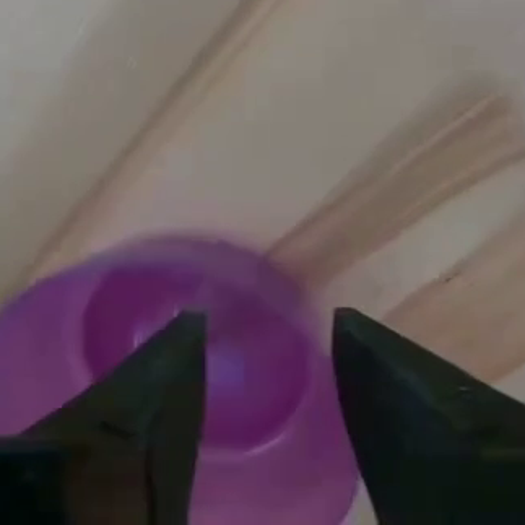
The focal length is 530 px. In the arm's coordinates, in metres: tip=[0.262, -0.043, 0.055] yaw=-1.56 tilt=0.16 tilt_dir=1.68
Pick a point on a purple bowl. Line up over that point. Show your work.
Purple bowl: pixel (277, 475)
Going straight down, the gripper lands at: (287, 223)
Error right in the picture ≈ 0.000 m
Error up in the picture ≈ -0.099 m
Picture right, in the arm's axes = (cos(yaw), sin(yaw)) = (cos(-1.56), sin(-1.56)) = (0.011, -1.000)
Picture up, in the arm's axes = (-sin(yaw), cos(yaw)) = (1.000, 0.011)
Move = error right × picture right + error up × picture up = 0.000 × (0.011, -1.000) + (-0.099) × (1.000, 0.011) = (-0.099, -0.001) m
New position = tip + move = (0.262, -0.043) + (-0.099, -0.001) = (0.163, -0.044) m
Length of the move = √((-0.099)² + (-0.001)²) = 0.099 m
Already lined up (within 0.02 m)? 0.099 ≥ 0.02, so no
